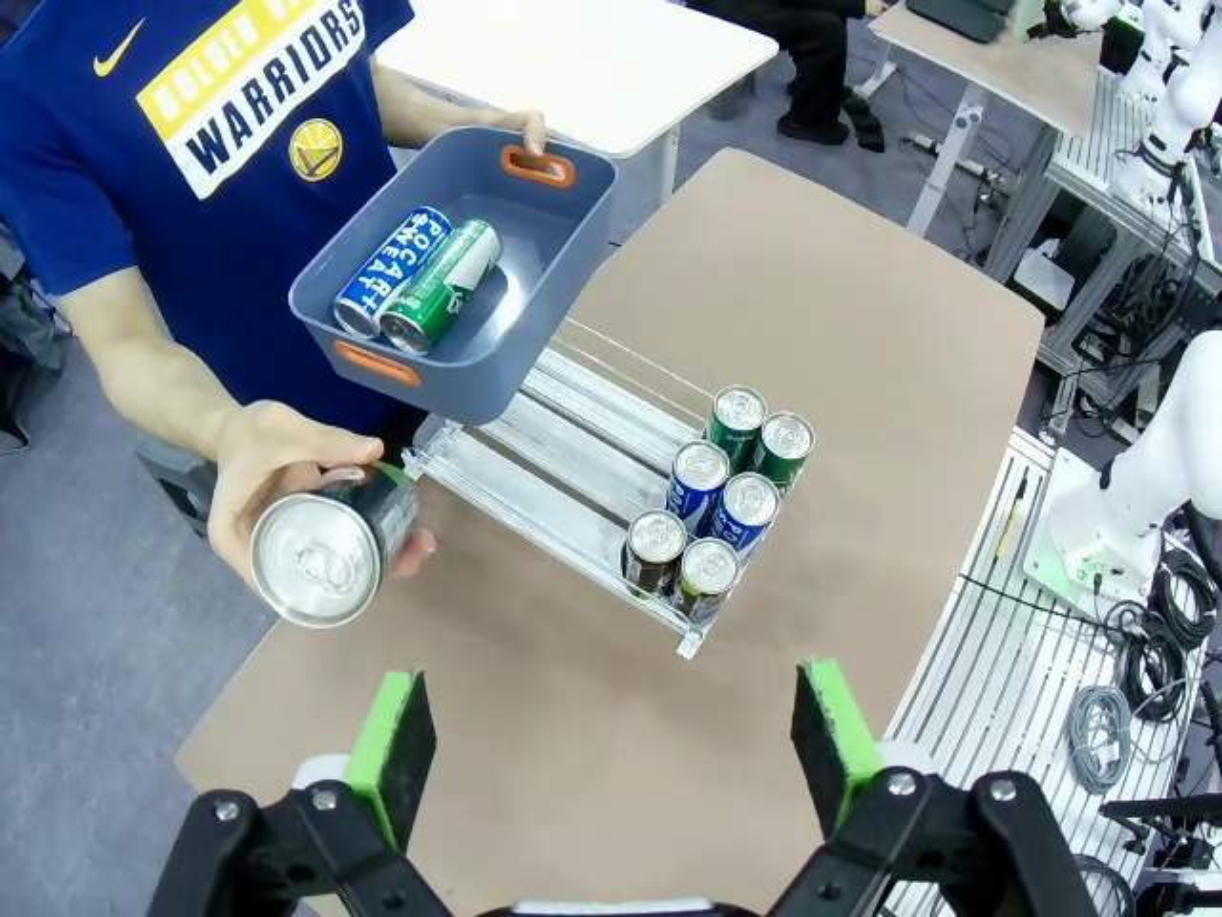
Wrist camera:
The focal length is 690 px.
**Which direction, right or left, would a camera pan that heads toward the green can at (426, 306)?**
left

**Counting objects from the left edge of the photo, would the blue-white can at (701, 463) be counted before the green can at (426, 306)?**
no

